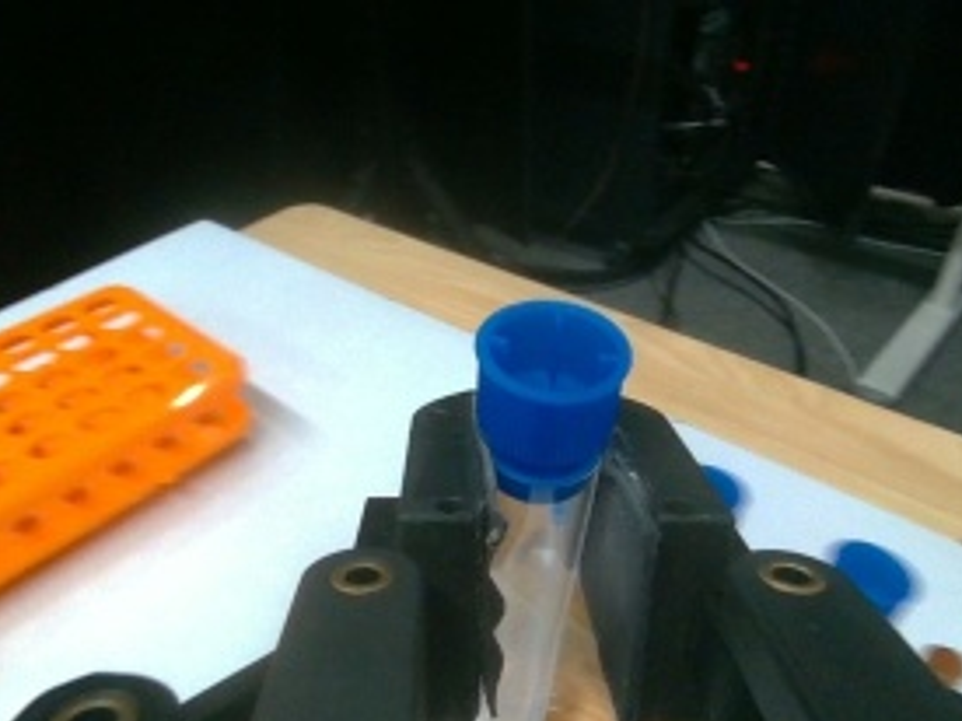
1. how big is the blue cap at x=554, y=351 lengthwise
about 0.7 inches
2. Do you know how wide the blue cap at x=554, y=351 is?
about 0.5 inches
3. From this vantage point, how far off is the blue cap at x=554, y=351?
about 2.8 inches
